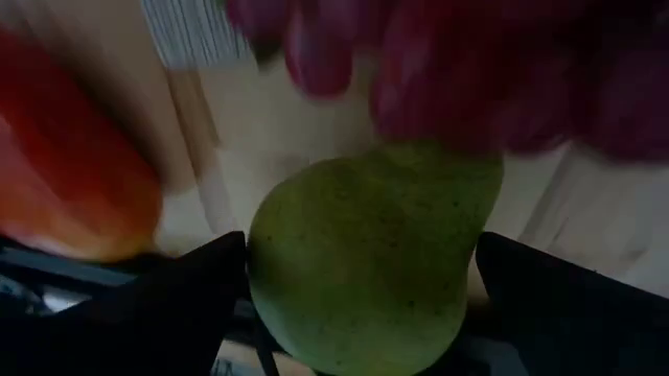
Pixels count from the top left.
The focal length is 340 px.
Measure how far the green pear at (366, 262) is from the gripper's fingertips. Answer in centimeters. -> 2.4 cm
